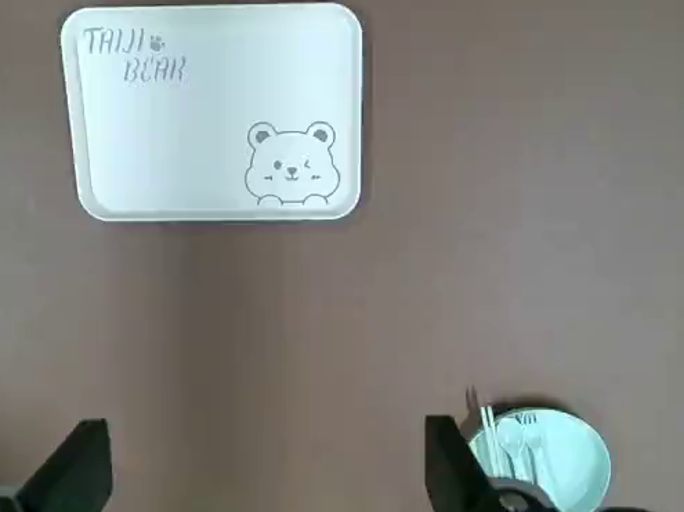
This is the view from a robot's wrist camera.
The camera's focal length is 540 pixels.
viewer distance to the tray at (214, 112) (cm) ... 56.5
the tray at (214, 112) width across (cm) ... 31.0
